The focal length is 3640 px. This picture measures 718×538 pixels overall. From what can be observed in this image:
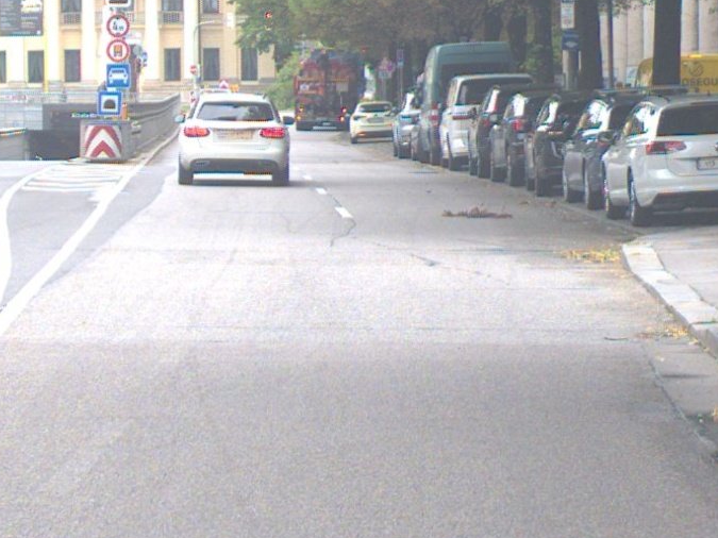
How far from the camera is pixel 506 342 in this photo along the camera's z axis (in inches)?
881

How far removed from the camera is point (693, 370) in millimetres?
20102

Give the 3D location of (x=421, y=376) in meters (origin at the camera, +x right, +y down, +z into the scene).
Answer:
(0.33, 0.57, 19.48)

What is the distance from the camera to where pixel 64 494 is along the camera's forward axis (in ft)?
45.1

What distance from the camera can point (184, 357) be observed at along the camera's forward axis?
2077 centimetres

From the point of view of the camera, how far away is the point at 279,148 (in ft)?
187

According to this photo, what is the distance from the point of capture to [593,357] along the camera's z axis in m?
20.9

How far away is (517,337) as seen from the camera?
22961 mm

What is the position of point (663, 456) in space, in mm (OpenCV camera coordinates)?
(1298, 793, 15609)

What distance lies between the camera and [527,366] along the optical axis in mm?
20259

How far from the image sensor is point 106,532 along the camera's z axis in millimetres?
12688
